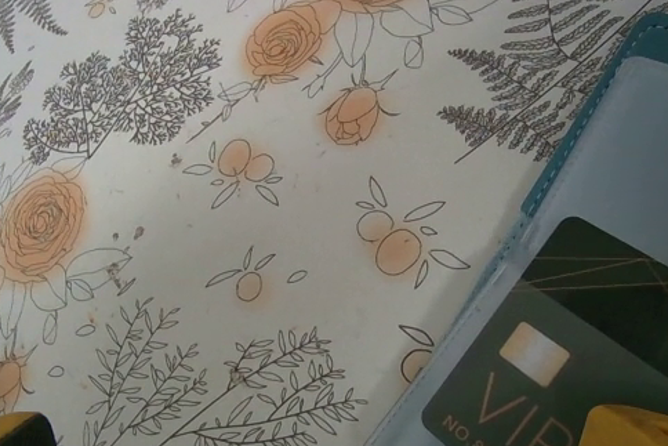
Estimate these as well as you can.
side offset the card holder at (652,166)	0.075m to the right
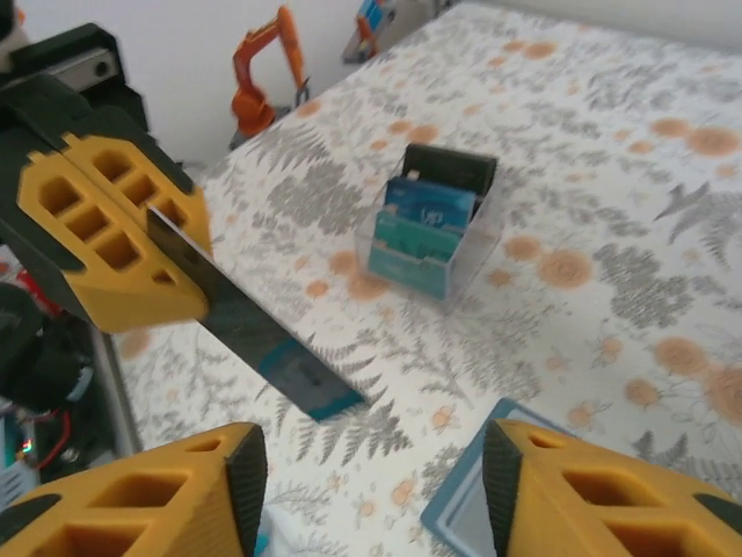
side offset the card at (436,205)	0.056m to the right
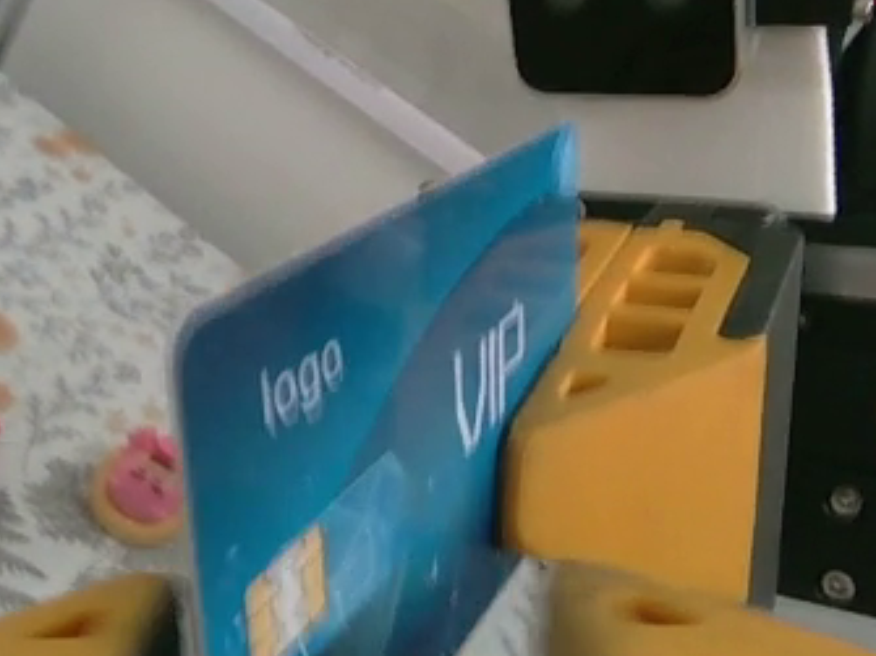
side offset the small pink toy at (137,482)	0.102m to the left
